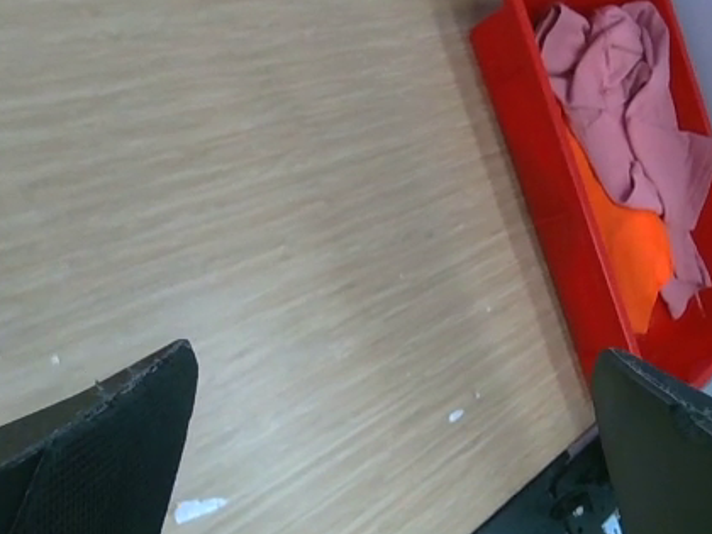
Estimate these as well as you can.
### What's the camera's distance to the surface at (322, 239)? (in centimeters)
52.3 centimeters

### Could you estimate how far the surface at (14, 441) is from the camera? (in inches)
3.7 inches

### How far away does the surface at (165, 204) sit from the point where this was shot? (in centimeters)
46.0 centimeters

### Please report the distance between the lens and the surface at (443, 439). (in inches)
21.9 inches

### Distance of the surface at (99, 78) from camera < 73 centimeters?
Yes

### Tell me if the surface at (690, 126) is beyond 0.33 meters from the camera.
Yes

